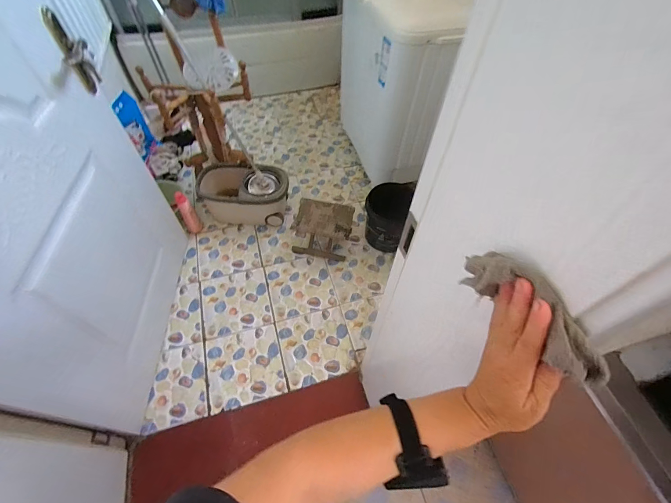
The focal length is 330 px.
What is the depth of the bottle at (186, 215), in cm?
165.3
